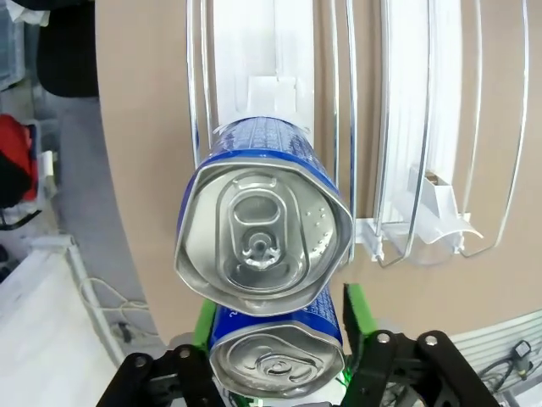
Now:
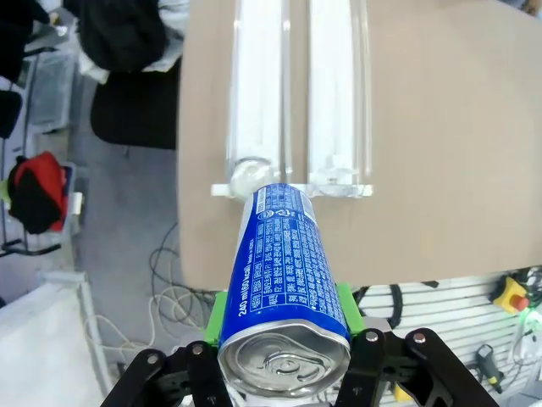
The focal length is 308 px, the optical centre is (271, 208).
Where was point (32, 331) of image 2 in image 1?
[24, 317]
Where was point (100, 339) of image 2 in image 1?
[98, 302]
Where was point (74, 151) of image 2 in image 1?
[38, 103]
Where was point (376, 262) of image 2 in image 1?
[448, 315]
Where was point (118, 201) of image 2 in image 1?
[95, 152]
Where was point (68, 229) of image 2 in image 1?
[43, 194]
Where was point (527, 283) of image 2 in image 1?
out of view
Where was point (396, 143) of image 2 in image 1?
[515, 141]
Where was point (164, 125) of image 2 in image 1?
hidden
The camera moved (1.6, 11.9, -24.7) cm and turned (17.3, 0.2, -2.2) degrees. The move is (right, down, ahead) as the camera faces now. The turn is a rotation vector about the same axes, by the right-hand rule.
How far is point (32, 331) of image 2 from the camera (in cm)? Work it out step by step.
In image 1: (24, 317)
Lens distortion: too large to triangulate
Depth by eye ≈ 99.9 cm
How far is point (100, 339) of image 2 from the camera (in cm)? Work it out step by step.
In image 1: (98, 302)
Lens distortion: too large to triangulate
Depth by eye ≈ 146.9 cm
